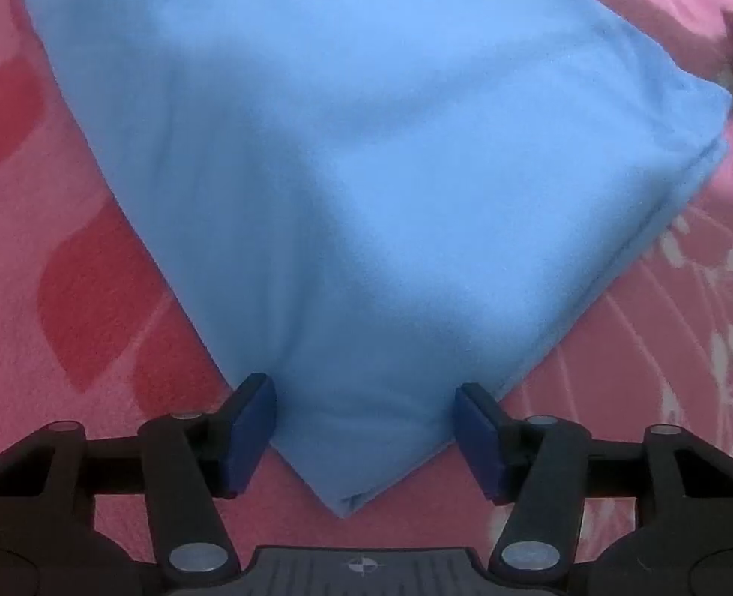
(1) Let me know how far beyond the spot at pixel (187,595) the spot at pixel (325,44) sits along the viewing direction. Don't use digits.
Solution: fourteen centimetres
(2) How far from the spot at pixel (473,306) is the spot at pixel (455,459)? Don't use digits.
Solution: five centimetres
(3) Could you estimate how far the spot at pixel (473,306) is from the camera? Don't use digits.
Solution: seventeen centimetres
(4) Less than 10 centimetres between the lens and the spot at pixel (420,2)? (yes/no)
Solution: no
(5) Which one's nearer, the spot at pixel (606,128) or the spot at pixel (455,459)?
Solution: the spot at pixel (455,459)
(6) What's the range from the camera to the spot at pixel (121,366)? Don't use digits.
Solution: fifteen centimetres
